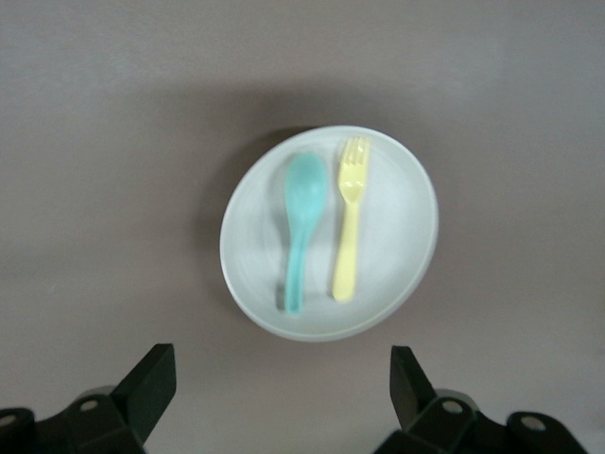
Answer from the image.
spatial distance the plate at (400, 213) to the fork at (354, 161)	73 millimetres
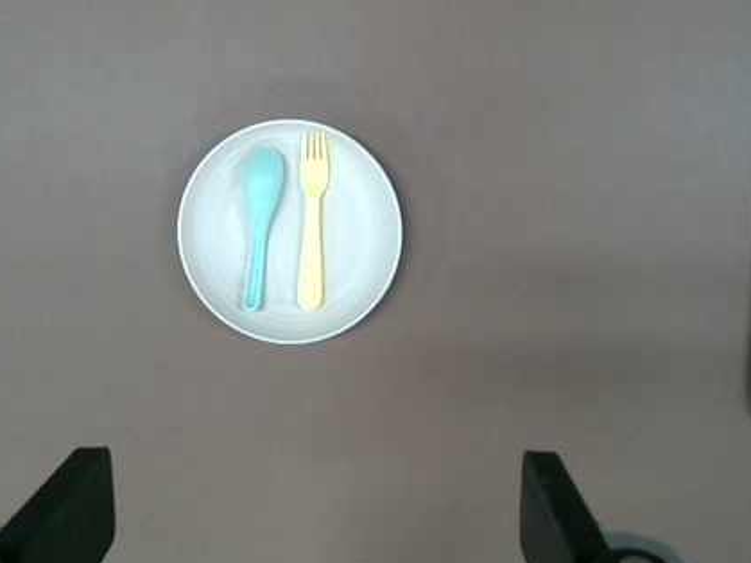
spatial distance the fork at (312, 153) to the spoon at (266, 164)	43 millimetres
